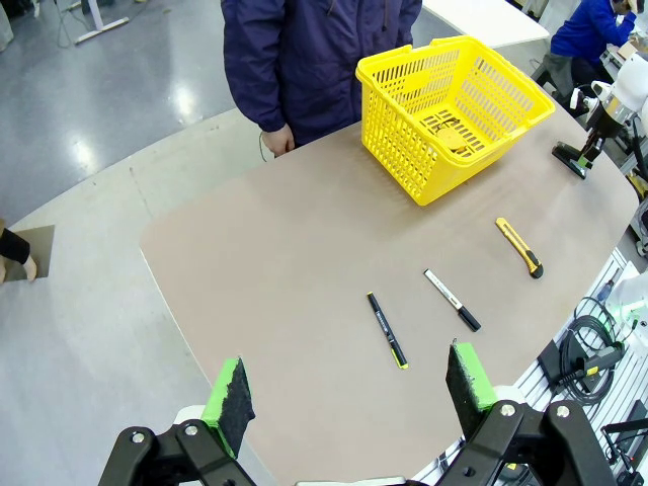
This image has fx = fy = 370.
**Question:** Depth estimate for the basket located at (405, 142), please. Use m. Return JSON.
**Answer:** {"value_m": 0.573}

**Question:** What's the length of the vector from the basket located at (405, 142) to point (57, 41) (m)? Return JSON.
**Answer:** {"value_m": 3.332}

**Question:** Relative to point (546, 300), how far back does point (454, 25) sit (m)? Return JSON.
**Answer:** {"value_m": 0.448}

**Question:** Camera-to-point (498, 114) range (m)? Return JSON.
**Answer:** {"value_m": 0.713}

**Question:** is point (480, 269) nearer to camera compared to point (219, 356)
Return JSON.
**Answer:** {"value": false}

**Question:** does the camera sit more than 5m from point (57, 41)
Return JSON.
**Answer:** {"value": false}

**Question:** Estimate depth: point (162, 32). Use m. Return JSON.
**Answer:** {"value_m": 2.261}

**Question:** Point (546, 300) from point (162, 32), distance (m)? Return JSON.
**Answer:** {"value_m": 2.897}

